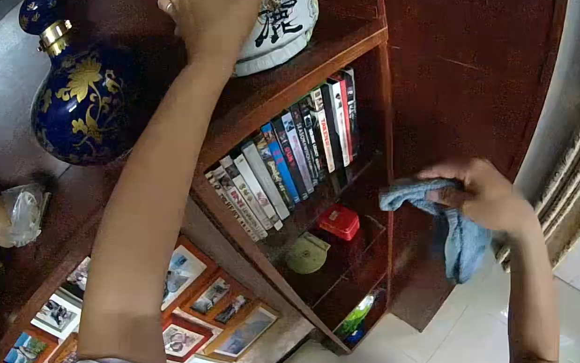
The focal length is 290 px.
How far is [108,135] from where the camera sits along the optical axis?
250mm

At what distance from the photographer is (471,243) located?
303 millimetres

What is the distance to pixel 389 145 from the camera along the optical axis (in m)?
0.569

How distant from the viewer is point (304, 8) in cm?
29.9

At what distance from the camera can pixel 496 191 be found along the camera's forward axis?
0.823ft

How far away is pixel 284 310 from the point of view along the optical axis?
104.1cm

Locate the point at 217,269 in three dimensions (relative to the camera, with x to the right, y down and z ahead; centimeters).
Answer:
(-18.2, 21.6, 67.4)

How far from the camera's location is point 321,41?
0.362m

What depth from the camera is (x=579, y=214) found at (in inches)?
31.41

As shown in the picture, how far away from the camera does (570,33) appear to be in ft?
1.946

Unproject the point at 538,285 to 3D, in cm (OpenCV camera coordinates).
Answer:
(27.4, 12.3, 21.8)
